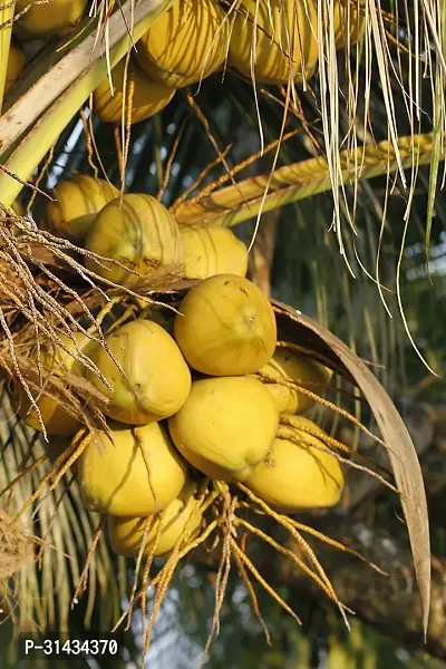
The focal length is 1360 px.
Give me the depth of the coconut cluster near (183, 387). A rough figure will do.

about 2.2 m

Tell me the distance from the camera to the surface at (246, 437). A rough figure will do.

about 2.2 m

Which of these two is further from the camera: the surface at (51, 106), the surface at (125, 543)?

the surface at (125, 543)

